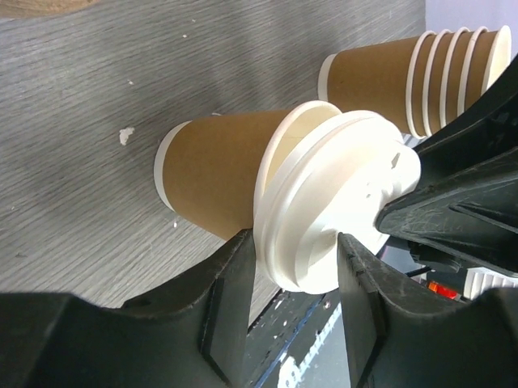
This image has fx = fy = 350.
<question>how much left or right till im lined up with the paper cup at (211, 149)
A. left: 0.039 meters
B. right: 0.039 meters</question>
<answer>A</answer>
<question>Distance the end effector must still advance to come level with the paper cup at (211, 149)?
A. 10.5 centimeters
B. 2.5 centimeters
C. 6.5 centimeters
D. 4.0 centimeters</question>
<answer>D</answer>
